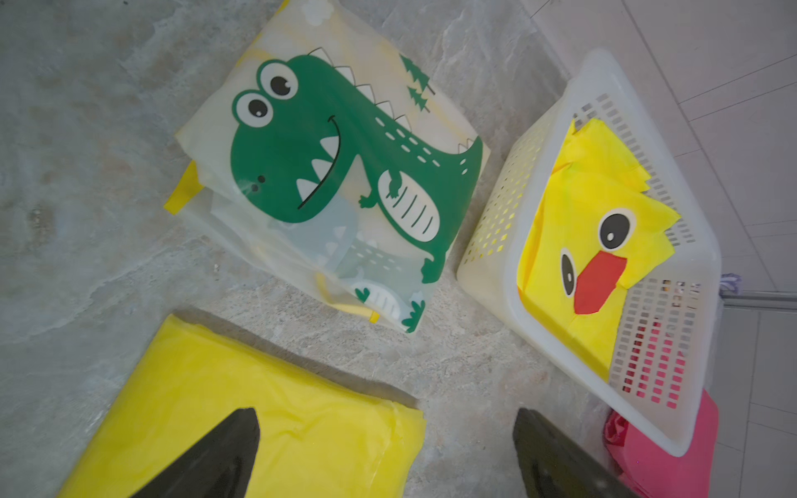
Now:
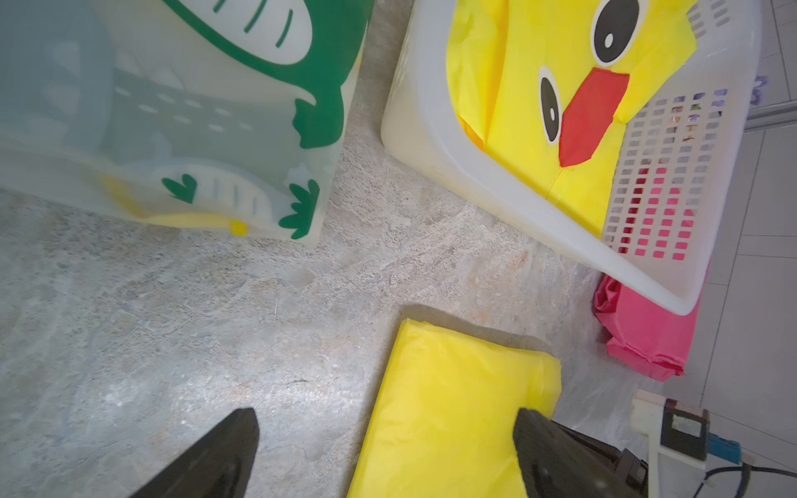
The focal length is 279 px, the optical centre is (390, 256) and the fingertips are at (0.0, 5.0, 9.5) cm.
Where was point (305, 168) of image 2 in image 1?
[421, 293]
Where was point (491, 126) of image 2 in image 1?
[528, 281]
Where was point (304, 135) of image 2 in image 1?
[424, 276]
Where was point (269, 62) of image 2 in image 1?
[417, 240]
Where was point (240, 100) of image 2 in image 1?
[400, 256]
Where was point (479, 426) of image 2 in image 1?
out of view
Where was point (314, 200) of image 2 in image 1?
[421, 312]
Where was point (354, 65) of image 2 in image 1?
[454, 242]
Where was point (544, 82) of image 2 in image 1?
[564, 257]
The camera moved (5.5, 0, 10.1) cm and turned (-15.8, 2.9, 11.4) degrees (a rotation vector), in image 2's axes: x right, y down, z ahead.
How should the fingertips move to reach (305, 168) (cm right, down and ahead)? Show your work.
In image 1: (421, 293)
Lens distortion: small
Without the rotation = (421, 293) rotated by (15.8, -2.9, -11.4) degrees = (406, 211)
Disparity in x = 406 − 305 = 101 px
Pixels from centre = 406 − 390 = 16 px
Depth = (focal length × move right − pixels from centre × move ahead) / disparity = (279 × 5.5 − 16 × 10.1) / 101 = (1534.5 − 161.6) / 101 = 1372.9 / 101 = 13.6 cm
Right of the camera ≈ -4.2 cm
Down from the camera ≈ -4.0 cm
Offset = (right, down, depth) − fingertips = (-4.2, -4.0, 13.6) − (0.0, 5.0, 9.5) = (-4.2, -9.0, 4.1) cm
Between the fingers? no
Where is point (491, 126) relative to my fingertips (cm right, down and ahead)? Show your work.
In image 1: (528, 281)
Lens distortion: small, but non-square pixels can throw off triangulation
Estimated depth ≈ 21.6 cm
Right of the camera ≈ 7.9 cm
Down from the camera ≈ -9.5 cm
Offset = (right, down, depth) − fingertips = (7.9, -9.5, 21.6) − (0.0, 5.0, 9.5) = (7.9, -14.5, 12.1) cm
Between the fingers? no
